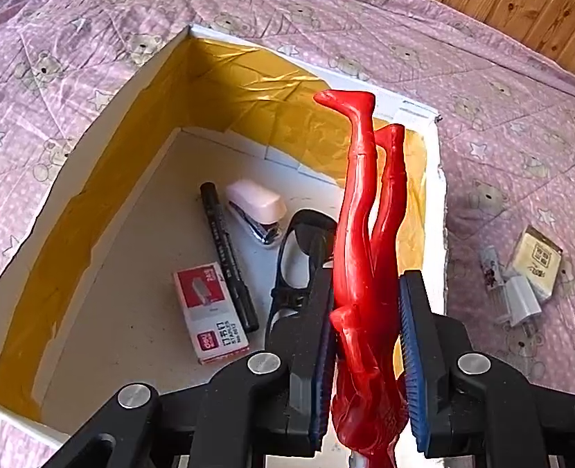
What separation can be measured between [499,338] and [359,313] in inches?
12.46

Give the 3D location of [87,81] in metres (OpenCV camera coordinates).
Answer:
(-0.228, -0.156, 0.414)

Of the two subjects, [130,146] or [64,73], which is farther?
[64,73]

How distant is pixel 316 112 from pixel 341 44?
274 mm

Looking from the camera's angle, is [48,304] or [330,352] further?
[48,304]

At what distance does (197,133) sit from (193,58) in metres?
0.083

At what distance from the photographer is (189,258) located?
33.6cm

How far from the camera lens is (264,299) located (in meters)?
0.331

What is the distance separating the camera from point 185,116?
0.387m

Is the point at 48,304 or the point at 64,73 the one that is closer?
the point at 48,304

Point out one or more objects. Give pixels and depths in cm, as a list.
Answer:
- yellow-lined white cardboard box [69,245]: 25.3 cm

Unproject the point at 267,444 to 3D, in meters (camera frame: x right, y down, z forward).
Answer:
(-0.005, 0.041, 0.076)

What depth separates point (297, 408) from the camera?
79 mm

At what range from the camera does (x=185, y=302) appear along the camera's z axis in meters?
0.300

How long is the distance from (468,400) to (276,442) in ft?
0.124

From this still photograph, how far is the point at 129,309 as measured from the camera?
0.301 m

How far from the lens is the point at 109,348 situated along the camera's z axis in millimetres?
281

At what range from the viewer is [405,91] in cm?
54.0
